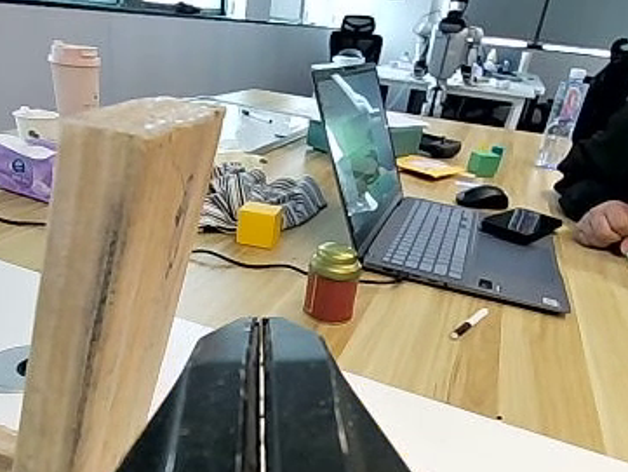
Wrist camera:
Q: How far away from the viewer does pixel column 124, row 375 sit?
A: It's roughly 0.117m from the lens.
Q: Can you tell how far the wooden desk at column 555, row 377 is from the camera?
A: Looks like 0.523m.
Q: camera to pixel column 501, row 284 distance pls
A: Around 0.694m.
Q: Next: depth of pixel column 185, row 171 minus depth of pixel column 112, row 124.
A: Just about 0.021m.
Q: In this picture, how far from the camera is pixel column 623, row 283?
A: The camera is 0.795m from pixel column 623, row 283.
